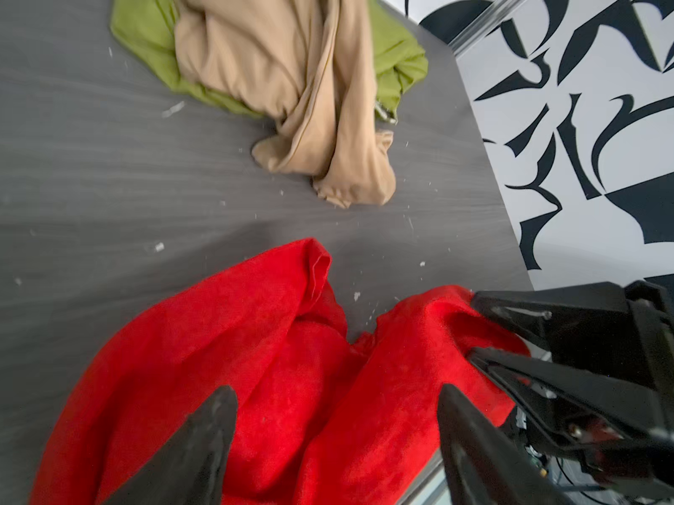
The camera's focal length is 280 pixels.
Between the spot at (x=581, y=101) and the spot at (x=190, y=489), the one more in the foreground is the spot at (x=190, y=489).
Measured from the camera, the spot at (x=314, y=263) is 0.211 m away.
Depth comparison of the spot at (x=432, y=311) and the spot at (x=498, y=45): the farther is the spot at (x=498, y=45).
